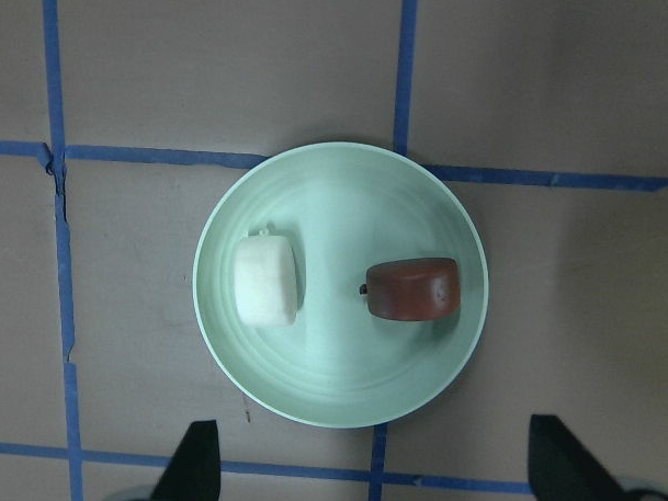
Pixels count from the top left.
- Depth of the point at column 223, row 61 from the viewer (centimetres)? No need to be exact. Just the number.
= 34
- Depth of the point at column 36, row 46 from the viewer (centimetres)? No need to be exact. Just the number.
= 34
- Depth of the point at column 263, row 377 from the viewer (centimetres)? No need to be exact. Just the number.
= 37
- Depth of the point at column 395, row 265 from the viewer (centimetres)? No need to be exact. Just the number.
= 34
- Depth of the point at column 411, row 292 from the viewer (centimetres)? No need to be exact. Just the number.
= 32
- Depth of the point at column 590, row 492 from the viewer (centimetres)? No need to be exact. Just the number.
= 11
